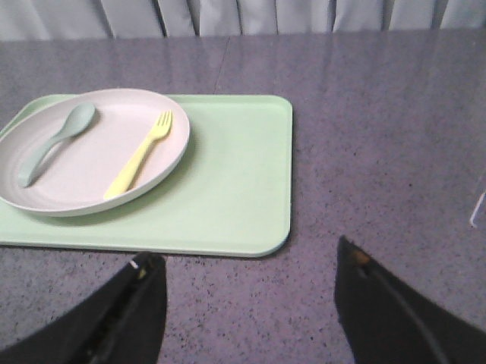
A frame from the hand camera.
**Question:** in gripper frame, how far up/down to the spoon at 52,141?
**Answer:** down by 55 mm

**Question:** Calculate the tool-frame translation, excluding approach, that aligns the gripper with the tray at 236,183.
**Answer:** left by 10 mm, down by 82 mm

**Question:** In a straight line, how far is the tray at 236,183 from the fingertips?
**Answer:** about 290 mm

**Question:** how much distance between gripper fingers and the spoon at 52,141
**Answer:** about 423 mm

